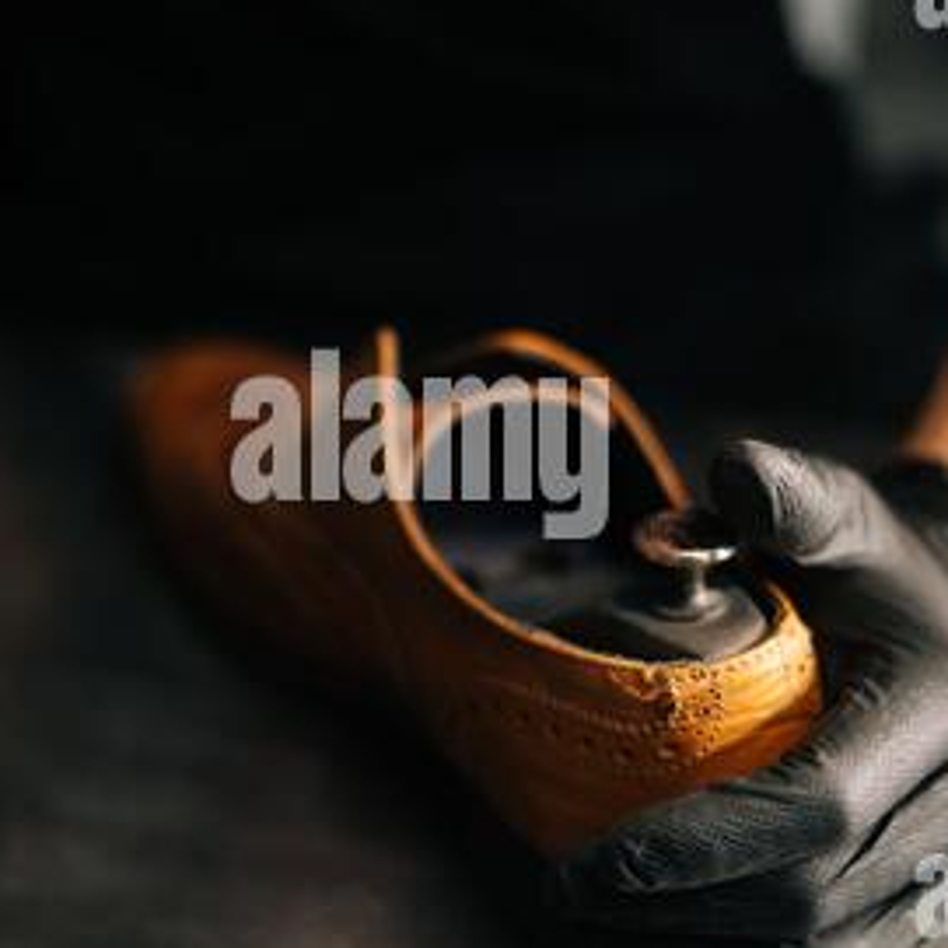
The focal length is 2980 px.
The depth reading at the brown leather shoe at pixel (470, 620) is 0.841m.
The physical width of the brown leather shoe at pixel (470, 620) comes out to 0.112m.
